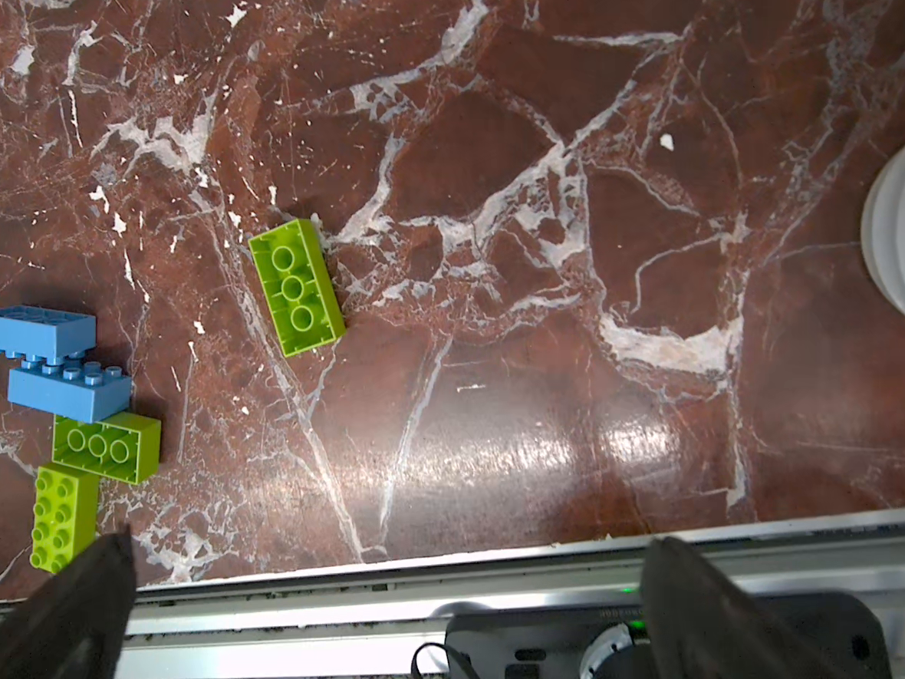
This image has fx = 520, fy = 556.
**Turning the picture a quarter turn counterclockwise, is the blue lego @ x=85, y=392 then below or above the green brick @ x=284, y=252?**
below

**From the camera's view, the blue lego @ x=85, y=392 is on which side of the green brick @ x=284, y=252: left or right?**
left

